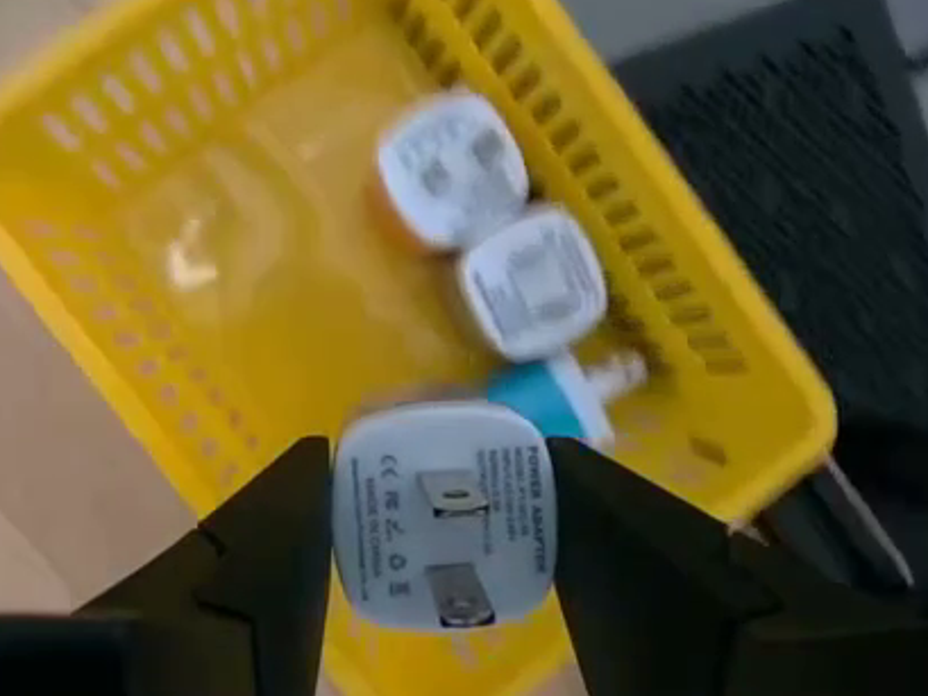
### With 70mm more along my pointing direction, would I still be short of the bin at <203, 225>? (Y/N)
Y.

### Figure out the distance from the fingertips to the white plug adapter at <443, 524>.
0.6in.

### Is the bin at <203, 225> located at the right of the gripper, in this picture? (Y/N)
N.

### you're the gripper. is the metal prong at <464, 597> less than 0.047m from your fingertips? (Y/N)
Y.

